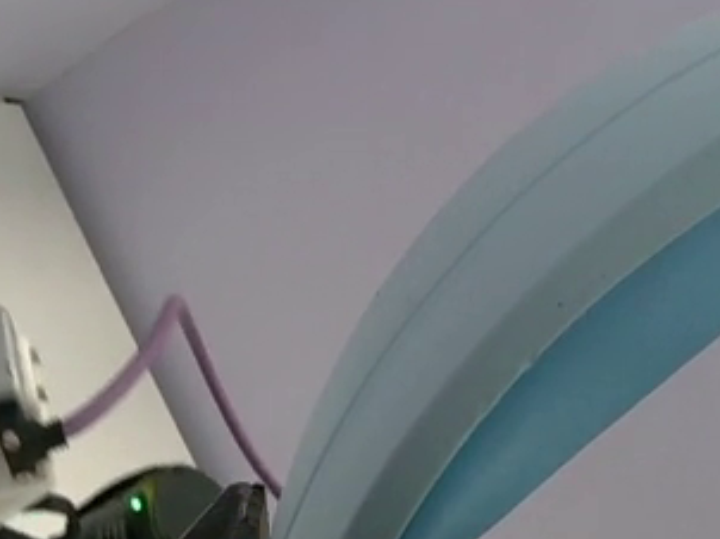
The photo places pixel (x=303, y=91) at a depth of 916 millimeters.
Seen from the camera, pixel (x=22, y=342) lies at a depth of 336 millimeters.
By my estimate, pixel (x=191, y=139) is 953 millimeters from the camera.
